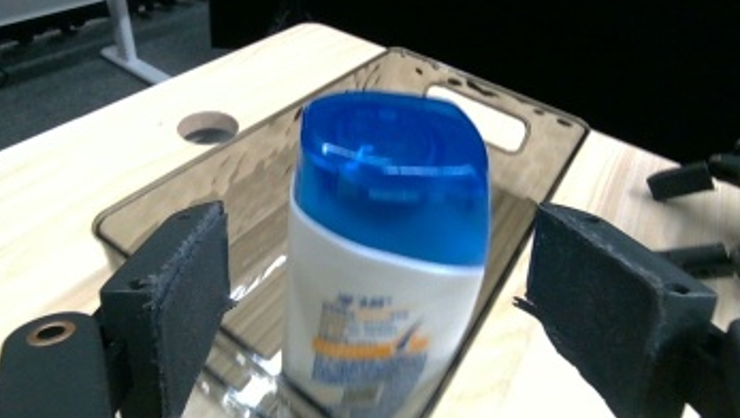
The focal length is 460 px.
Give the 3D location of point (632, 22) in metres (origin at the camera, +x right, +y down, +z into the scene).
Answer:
(0.538, -0.385, 0.978)

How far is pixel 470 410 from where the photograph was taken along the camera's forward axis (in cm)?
23.9

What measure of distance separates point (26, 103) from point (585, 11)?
1.60 meters

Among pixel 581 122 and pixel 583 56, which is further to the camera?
pixel 583 56

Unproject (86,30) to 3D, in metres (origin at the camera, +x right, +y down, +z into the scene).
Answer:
(-1.141, -0.717, 1.765)

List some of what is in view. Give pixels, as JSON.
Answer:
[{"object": "bottle", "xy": [389, 265]}]

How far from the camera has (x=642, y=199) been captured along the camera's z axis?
392 millimetres

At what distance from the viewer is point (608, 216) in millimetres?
370

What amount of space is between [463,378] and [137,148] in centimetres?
28.1

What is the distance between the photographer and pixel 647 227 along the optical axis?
1.205ft

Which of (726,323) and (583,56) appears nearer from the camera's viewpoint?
(726,323)

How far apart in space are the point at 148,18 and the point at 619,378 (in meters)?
2.25

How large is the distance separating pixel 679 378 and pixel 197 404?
20.5cm

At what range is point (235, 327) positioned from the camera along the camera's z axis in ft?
0.81

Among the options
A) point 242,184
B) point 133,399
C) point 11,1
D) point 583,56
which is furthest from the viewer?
point 11,1

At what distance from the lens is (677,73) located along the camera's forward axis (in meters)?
0.98

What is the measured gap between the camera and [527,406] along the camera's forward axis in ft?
0.81

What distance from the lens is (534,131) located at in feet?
1.09
